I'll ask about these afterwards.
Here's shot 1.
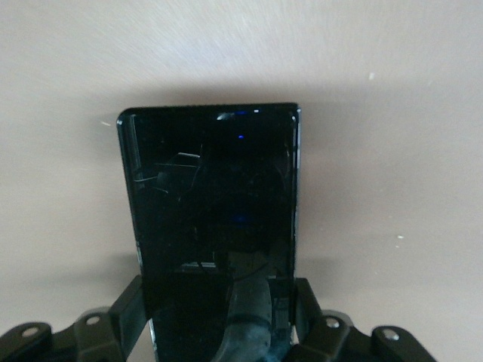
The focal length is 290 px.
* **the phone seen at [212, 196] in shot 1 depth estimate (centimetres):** 12
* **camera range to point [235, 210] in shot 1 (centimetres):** 12
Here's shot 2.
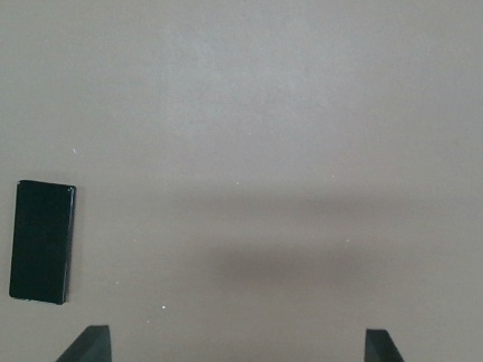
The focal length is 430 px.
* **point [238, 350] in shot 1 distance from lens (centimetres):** 14
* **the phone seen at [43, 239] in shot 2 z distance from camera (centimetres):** 57
